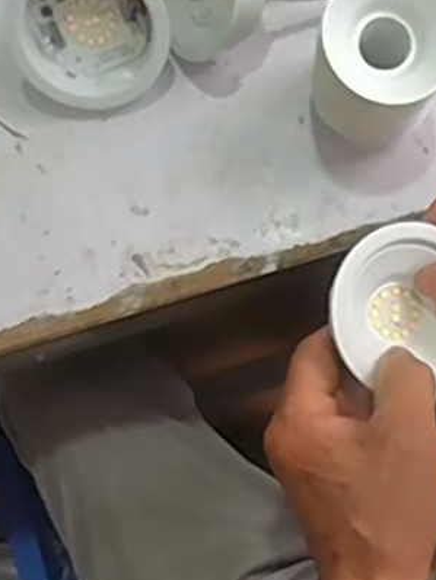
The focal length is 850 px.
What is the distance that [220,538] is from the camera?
497mm

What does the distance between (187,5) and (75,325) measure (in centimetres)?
16.7

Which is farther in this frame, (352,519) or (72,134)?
(72,134)

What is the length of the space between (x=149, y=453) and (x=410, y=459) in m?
0.255

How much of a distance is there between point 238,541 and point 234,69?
0.266 metres

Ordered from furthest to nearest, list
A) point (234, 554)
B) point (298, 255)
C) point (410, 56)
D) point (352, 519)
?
point (234, 554), point (298, 255), point (410, 56), point (352, 519)

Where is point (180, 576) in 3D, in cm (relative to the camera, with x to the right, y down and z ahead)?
(-2.1, 16.2, 48.1)

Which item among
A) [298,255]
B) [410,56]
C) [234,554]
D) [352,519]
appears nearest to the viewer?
[352,519]

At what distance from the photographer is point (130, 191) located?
41.5 cm

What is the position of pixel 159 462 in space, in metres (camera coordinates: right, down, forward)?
(-0.035, 0.107, 0.529)

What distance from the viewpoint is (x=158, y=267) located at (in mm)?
405

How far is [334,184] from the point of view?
1.334 ft

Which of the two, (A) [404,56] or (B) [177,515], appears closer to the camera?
(A) [404,56]

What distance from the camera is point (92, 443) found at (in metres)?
0.527

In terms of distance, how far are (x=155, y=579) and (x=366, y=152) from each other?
0.268 meters

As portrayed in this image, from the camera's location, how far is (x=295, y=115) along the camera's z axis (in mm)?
414

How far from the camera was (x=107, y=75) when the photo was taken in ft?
1.376

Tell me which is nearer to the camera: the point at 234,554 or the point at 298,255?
the point at 298,255

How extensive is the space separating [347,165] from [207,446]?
221 mm

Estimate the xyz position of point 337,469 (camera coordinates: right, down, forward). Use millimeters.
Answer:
(45, 67, 315)

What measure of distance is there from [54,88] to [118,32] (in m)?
0.040

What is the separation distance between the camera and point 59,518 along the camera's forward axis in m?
0.542

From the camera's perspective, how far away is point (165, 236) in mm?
408
